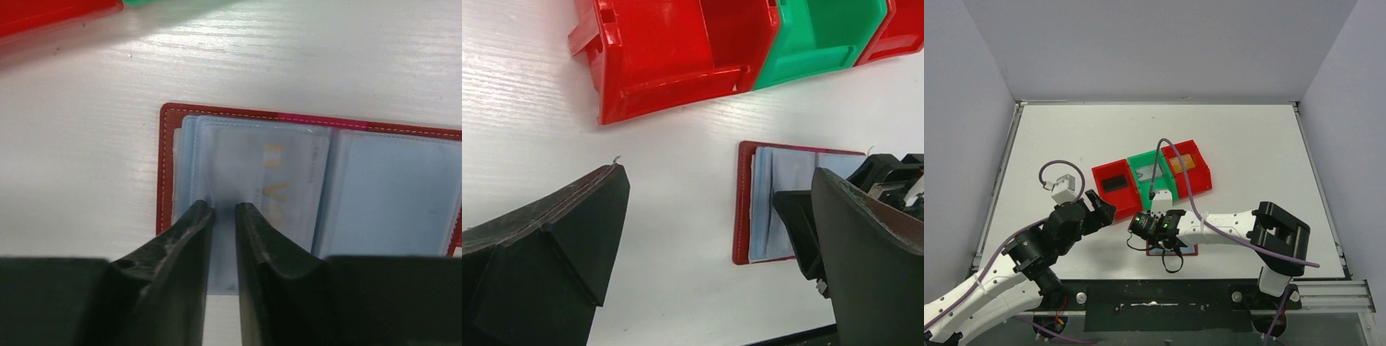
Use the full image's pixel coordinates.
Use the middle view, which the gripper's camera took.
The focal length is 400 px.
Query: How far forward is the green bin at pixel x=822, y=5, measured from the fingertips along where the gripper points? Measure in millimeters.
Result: 245
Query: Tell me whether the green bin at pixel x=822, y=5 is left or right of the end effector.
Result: right
